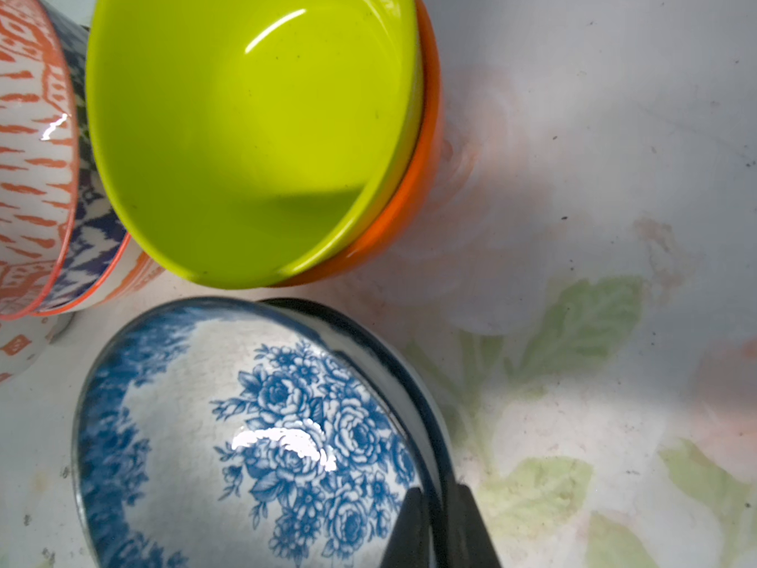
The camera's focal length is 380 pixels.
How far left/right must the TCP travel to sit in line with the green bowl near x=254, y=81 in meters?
Relative to the jaws, the side-to-side position of the green bowl near x=254, y=81 is 0.065 m to the left.
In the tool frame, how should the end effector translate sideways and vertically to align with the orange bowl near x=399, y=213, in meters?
The in-plane displacement from the gripper axis to the orange bowl near x=399, y=213 amounts to 0.009 m to the left and 0.056 m up.
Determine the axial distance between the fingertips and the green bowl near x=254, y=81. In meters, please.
The forward distance from the fingertips along the gripper's axis to the green bowl near x=254, y=81 is 0.092 m.
